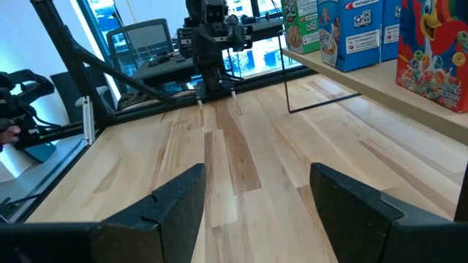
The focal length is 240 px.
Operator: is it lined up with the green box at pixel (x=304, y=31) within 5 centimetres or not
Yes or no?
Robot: No.
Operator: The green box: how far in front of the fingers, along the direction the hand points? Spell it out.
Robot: Thirty-two centimetres.
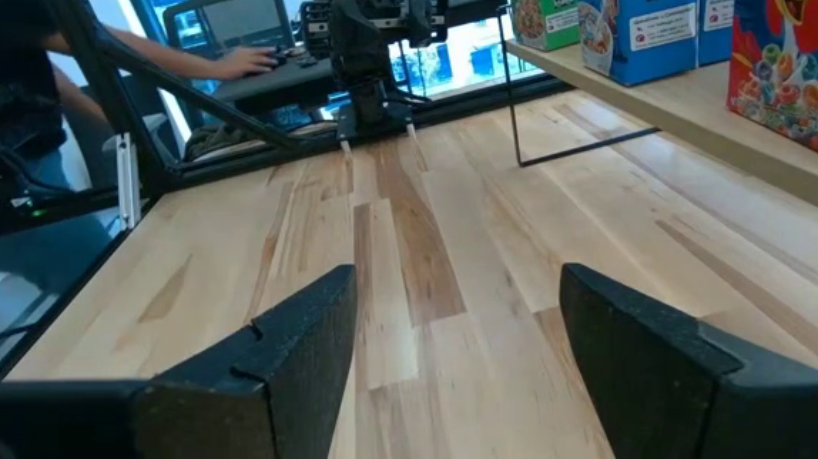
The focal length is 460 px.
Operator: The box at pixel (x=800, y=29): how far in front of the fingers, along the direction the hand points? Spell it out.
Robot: Eight centimetres.
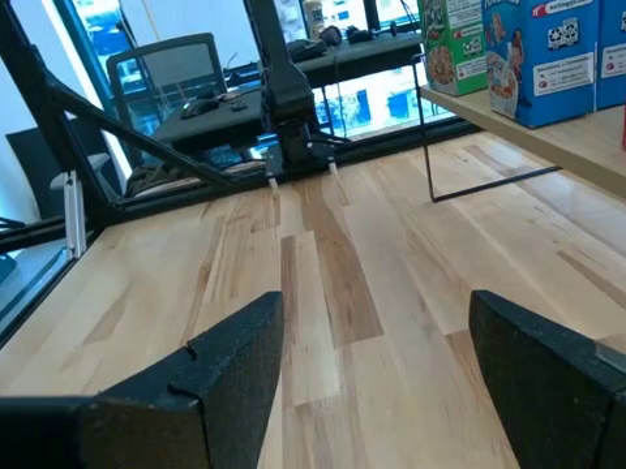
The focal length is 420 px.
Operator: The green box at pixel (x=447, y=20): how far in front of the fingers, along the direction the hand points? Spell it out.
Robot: Thirty-one centimetres.
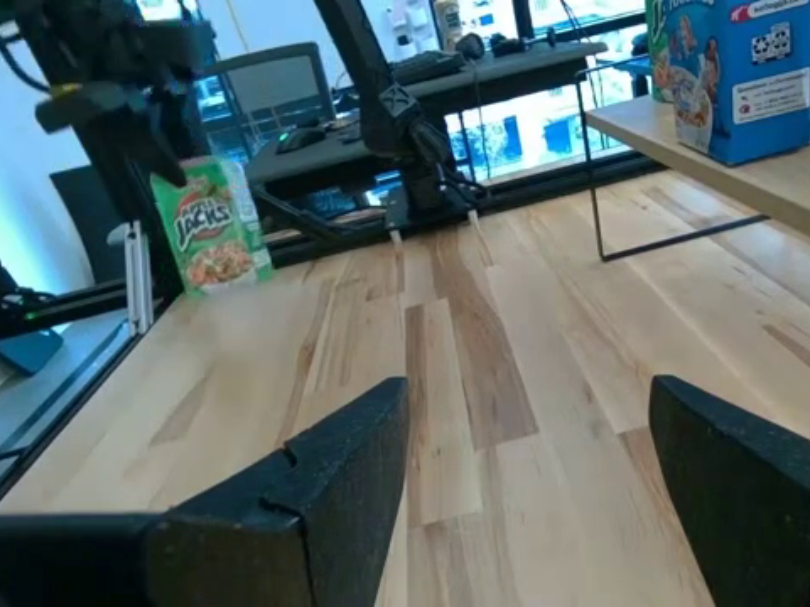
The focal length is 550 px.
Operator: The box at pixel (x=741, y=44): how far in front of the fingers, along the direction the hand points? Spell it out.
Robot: Eighteen centimetres.
